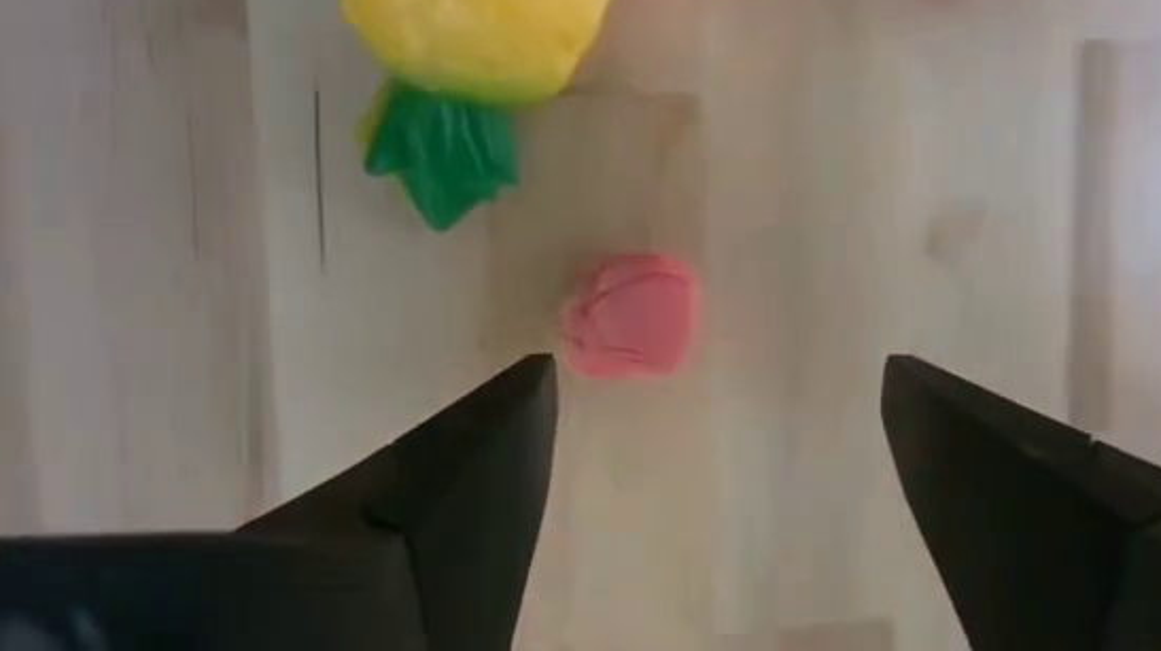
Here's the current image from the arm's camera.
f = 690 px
Edge to edge, how wide is the small round pink toy fruit @ (631, 312), in centimetres? Tell me briefly.
Just about 2.8 cm.
